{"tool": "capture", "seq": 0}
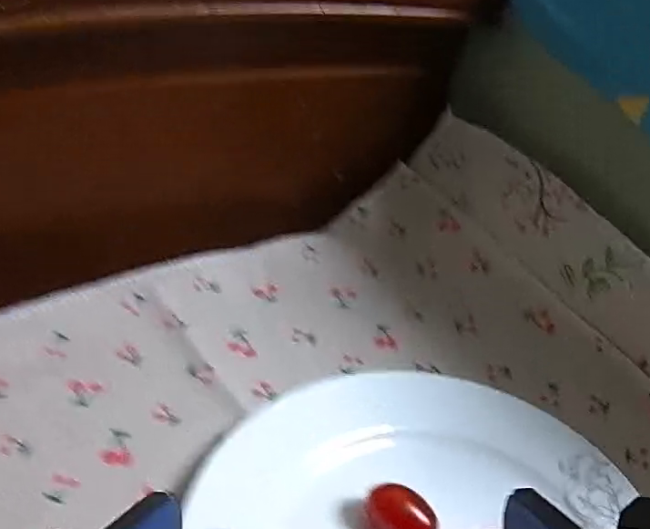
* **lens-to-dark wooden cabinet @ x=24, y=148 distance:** 31.2 centimeters.
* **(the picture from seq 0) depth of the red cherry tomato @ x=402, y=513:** 24.7 centimeters.
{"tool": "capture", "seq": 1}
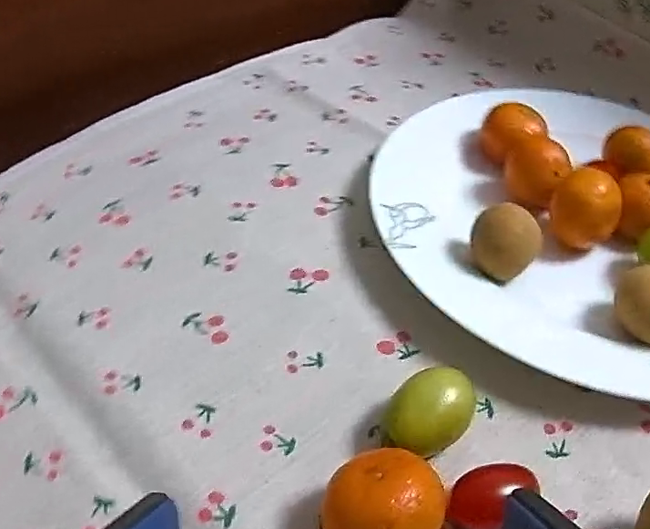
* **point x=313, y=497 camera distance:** 19.0 centimeters.
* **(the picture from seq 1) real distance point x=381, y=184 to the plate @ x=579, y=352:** 10.8 centimeters.
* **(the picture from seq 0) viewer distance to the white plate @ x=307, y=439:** 28.1 centimeters.
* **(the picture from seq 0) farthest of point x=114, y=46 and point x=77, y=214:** Point x=77, y=214.
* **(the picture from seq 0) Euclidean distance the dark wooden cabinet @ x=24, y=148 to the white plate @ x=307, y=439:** 19.7 centimeters.
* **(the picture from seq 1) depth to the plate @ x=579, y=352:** 21.7 centimeters.
